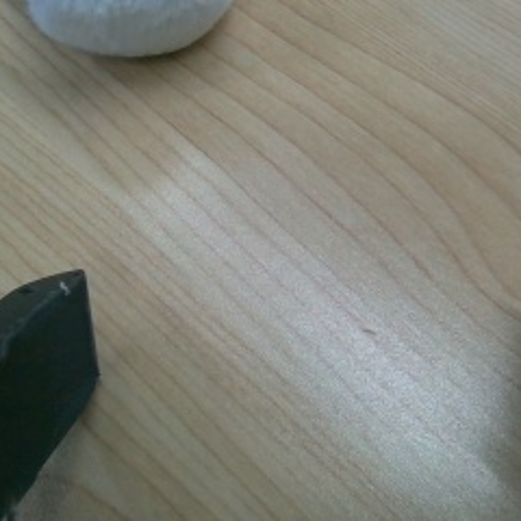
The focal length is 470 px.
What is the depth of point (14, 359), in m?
0.064
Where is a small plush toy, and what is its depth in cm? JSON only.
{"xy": [113, 27], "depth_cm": 11.5}
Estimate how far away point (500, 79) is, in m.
0.135
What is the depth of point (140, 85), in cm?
13.4
